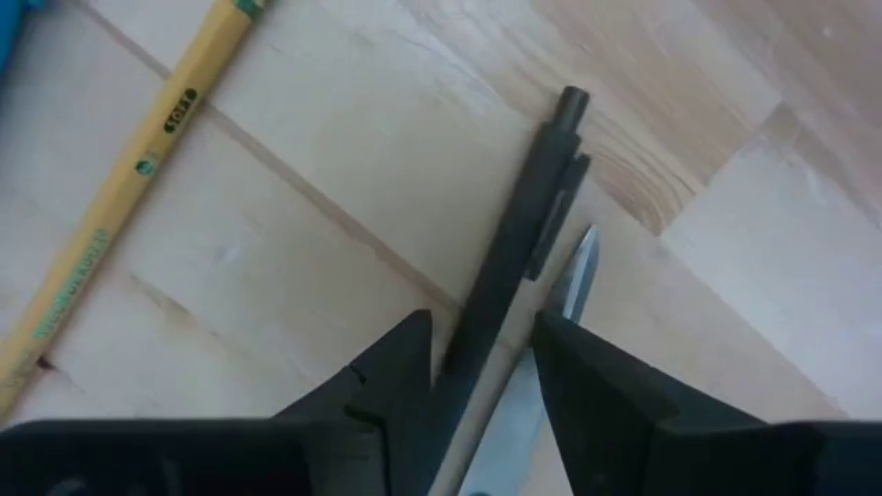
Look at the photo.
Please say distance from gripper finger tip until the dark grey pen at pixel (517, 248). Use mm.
21 mm
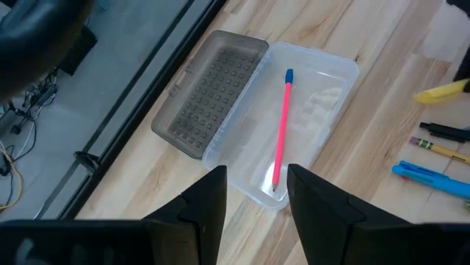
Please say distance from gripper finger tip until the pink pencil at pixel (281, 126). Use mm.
235 mm
